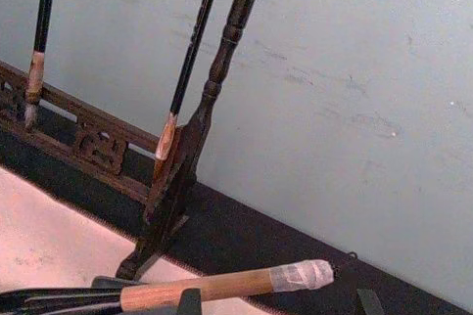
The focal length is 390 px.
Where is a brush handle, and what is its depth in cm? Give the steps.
Position in the image: (307, 274)
Edges: (121, 297), (332, 272)
Apparent span = √((332 − 121)² + (297 − 272)²) = 212 px
Real span ≈ 11.3 cm
Depth = focal length × real span ÷ apparent span = 390 × 11.3 ÷ 212 = 20.8 cm
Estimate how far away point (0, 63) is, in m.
0.32
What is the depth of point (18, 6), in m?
0.49
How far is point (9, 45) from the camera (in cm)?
50.9
